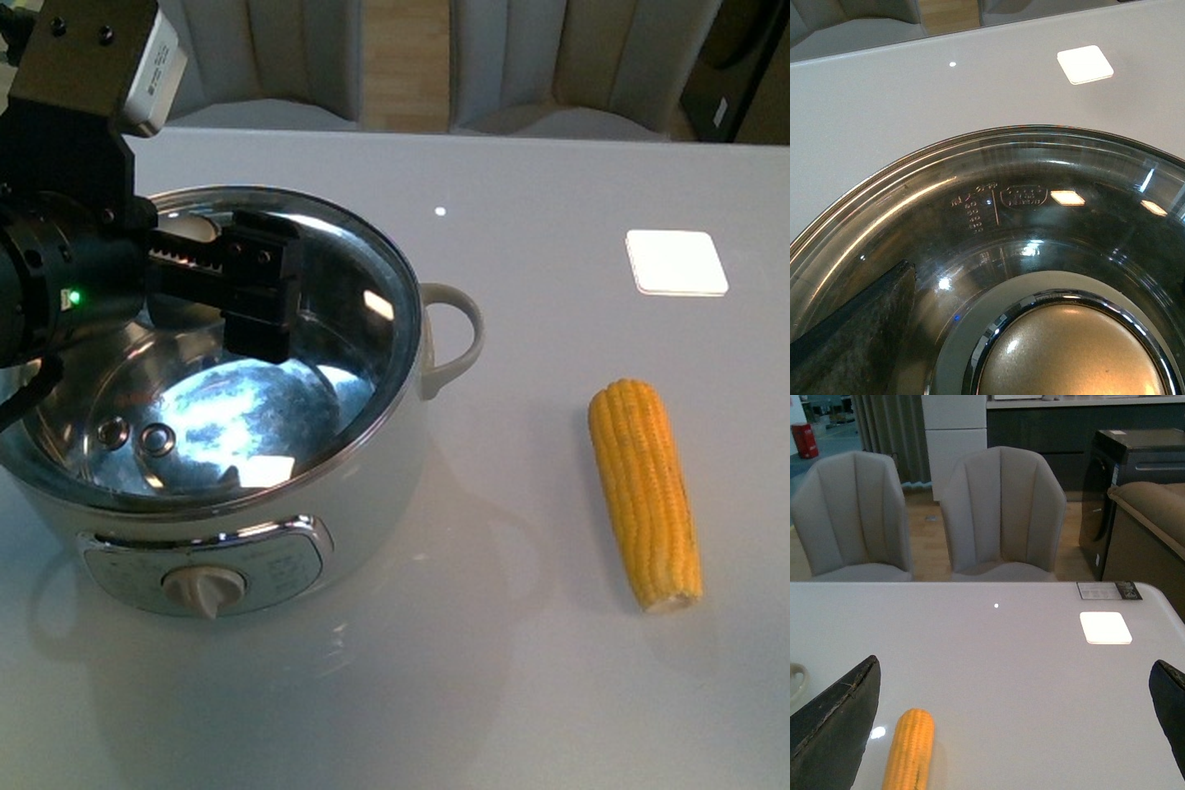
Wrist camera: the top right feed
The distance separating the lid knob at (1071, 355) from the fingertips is 0.03m.
